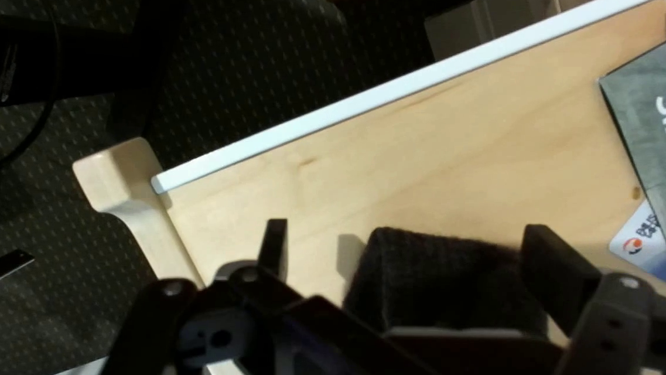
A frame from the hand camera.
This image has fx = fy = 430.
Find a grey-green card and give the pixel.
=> (648,128)
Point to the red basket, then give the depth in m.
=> Not in view.
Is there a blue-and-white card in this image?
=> Yes.
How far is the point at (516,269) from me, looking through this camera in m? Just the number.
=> 0.210
